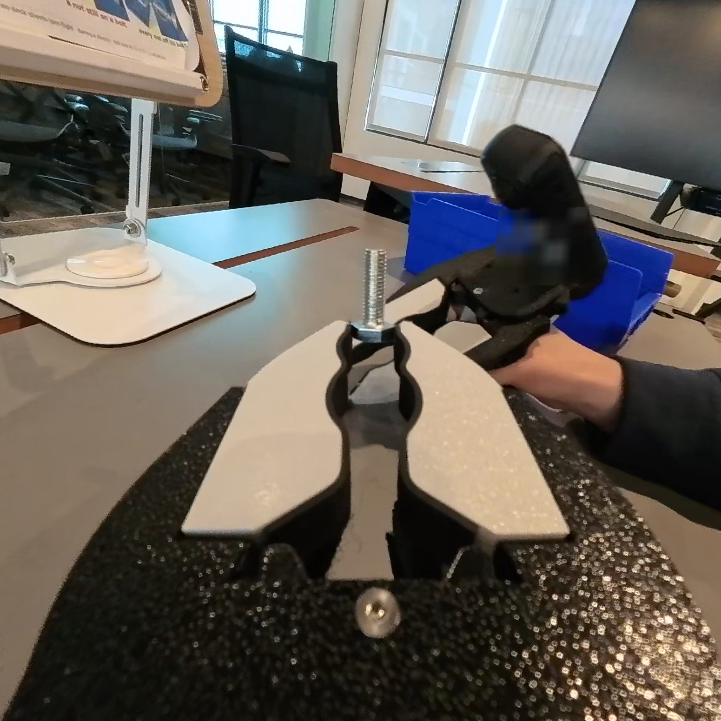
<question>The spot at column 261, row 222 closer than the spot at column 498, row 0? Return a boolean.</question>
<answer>true</answer>
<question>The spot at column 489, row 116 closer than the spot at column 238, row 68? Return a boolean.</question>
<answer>false</answer>
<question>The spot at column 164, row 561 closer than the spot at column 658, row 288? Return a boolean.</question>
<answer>true</answer>
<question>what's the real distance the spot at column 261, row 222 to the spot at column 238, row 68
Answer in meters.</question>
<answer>0.99 m</answer>
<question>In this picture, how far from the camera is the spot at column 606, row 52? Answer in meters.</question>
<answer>2.96 m</answer>
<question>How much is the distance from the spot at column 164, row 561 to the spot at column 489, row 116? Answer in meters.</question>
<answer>4.41 m</answer>
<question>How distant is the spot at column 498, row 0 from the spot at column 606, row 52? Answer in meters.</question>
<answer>1.04 m</answer>
